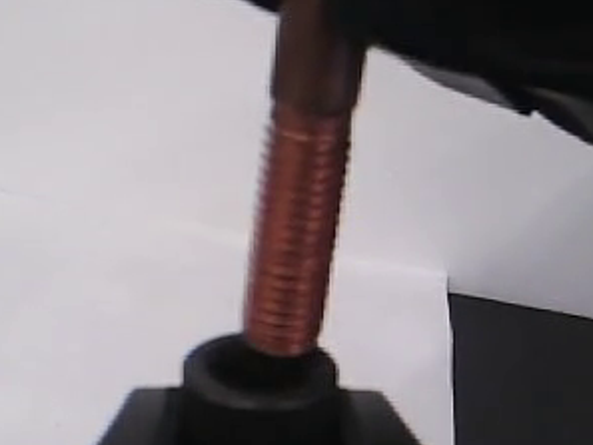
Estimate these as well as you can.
Q1. does the camera sit more than 18 cm from pixel [248, 384]
A1. nope

Q2. what is the distance from camera to pixel [184, 328] minus the distance to pixel [340, 52]
Answer in a sentence.
A2. The distance from the camera to pixel [184, 328] minus the distance to pixel [340, 52] comes out to 55.2 cm.

Q3. If you stretched a string from pixel [184, 328] straight to pixel [50, 438], how long would it be? Tell me briefly.
A3. The estimated distance from pixel [50, 438] to pixel [184, 328] is 14.0 cm.

Q4. whether pixel [68, 6] is farther from the viewer than pixel [50, 438]
A4. yep

